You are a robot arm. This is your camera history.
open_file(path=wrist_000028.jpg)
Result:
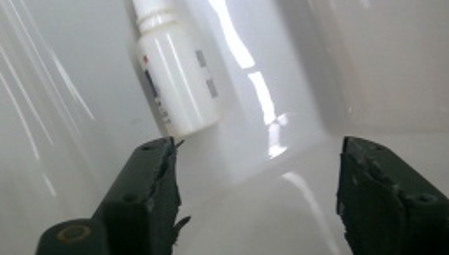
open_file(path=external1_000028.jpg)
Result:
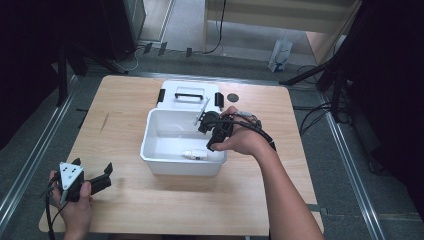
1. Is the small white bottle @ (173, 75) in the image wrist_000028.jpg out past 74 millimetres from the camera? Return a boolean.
True
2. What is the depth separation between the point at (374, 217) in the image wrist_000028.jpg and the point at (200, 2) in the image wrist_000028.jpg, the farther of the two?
~131 millimetres
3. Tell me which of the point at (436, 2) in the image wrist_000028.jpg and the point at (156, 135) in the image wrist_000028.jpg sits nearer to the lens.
The point at (436, 2) in the image wrist_000028.jpg
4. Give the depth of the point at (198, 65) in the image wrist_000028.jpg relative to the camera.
~188 millimetres
